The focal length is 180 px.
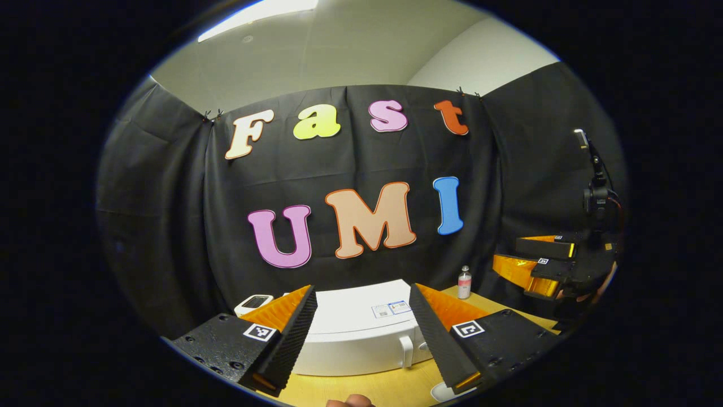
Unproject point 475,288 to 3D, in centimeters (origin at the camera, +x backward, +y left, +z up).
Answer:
(-76.6, -64.5, -51.6)

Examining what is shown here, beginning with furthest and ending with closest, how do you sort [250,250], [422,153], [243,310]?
[422,153], [250,250], [243,310]

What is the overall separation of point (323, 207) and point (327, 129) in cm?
41.0

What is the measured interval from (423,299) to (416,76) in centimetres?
231.7

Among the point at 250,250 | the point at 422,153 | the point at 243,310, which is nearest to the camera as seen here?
the point at 243,310

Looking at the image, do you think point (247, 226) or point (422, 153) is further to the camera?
point (422, 153)

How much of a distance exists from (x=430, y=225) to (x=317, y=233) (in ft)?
1.551

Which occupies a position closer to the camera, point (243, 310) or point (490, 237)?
point (243, 310)

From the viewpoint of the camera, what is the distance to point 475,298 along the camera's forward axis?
0.582 metres

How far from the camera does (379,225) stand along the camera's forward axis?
2.332ft

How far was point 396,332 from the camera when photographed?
254mm

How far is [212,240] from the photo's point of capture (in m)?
0.622

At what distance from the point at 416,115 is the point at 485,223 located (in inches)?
28.78

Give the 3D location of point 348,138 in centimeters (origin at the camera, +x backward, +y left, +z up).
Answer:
(-75.4, 5.4, 34.6)

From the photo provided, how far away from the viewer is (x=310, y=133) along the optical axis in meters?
0.750

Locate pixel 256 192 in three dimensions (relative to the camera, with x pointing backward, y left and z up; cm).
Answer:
(-69.1, 45.6, 7.2)

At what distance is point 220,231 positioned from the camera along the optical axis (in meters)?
0.647

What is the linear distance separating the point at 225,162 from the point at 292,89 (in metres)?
1.411

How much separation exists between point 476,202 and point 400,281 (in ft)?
1.881

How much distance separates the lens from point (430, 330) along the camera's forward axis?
0.077 m

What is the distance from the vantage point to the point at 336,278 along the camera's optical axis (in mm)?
686

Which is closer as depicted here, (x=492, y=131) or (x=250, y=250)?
(x=250, y=250)

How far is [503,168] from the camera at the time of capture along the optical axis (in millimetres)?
744
